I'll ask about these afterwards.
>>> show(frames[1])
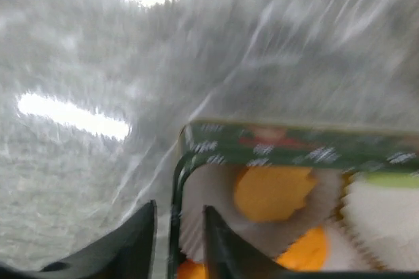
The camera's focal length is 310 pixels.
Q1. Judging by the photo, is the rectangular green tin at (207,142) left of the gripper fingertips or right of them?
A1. Right.

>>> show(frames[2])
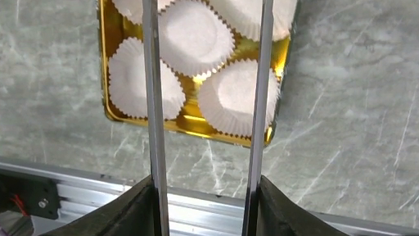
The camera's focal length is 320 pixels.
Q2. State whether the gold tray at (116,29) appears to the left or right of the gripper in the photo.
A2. Left.

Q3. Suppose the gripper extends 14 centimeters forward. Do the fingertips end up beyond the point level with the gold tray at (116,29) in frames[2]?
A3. No.

